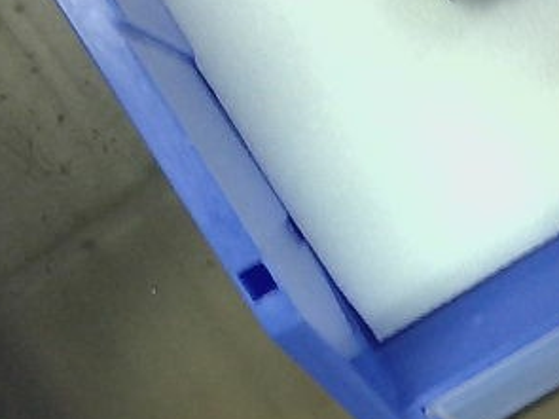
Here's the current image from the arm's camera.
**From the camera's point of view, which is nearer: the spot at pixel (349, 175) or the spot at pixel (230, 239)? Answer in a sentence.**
Between the spot at pixel (230, 239) and the spot at pixel (349, 175), the nearer to the camera turns out to be the spot at pixel (230, 239).

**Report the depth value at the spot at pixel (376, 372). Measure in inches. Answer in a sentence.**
Seen from the camera, the spot at pixel (376, 372) lies at a depth of 12.9 inches.

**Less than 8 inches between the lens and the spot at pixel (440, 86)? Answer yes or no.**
no

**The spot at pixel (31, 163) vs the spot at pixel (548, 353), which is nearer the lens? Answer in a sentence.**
Of the spot at pixel (31, 163) and the spot at pixel (548, 353), the one in front from the camera's view is the spot at pixel (548, 353).

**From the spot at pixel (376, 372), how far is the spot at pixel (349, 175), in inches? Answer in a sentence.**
The estimated distance from the spot at pixel (349, 175) to the spot at pixel (376, 372) is 3.2 inches.

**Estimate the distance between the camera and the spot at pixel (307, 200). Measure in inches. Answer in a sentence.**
The range from the camera to the spot at pixel (307, 200) is 14.2 inches.

